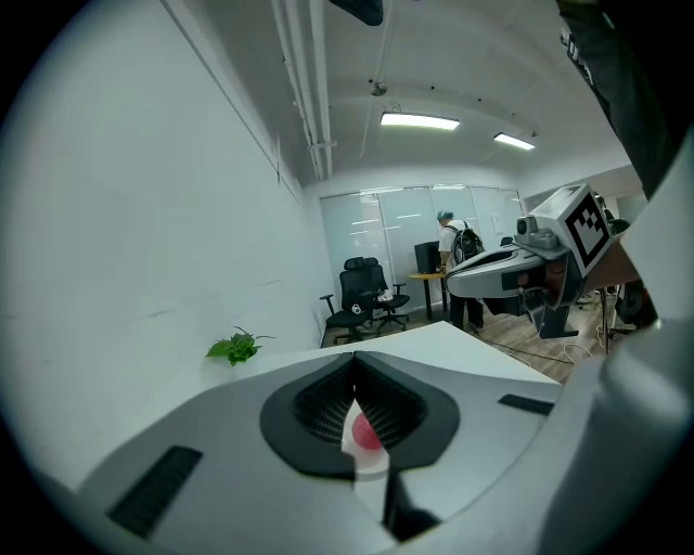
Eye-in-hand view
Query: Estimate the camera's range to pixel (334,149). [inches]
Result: It's about 106 inches away.
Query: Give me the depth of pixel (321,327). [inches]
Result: 98 inches or so.
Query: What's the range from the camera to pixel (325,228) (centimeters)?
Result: It's 285 centimeters away.
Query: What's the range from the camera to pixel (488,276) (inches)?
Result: It's about 5 inches away.
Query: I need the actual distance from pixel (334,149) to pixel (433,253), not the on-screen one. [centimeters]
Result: 265 centimeters
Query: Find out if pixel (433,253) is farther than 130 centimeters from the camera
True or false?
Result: true
